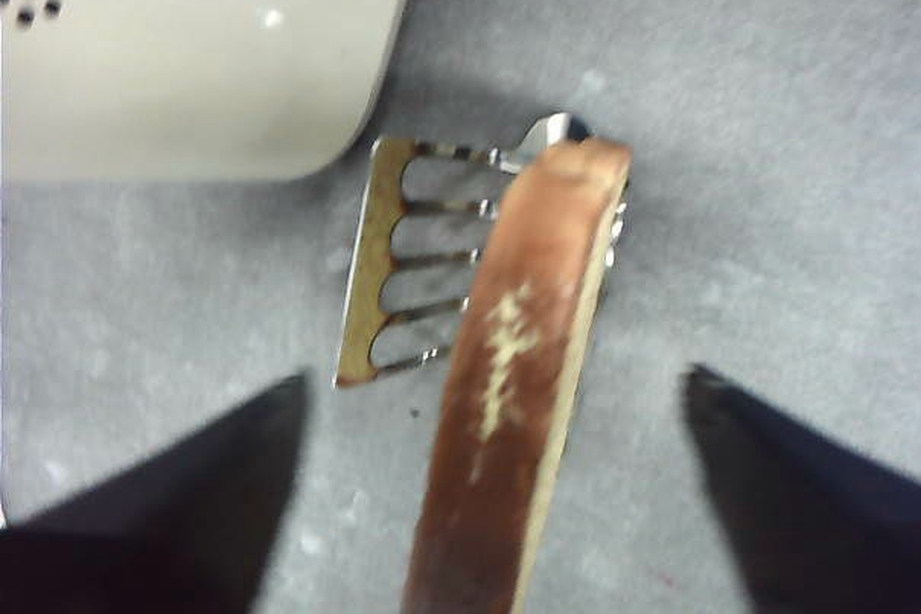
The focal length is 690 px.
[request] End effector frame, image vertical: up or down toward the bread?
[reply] Up.
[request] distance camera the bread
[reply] 4 inches.
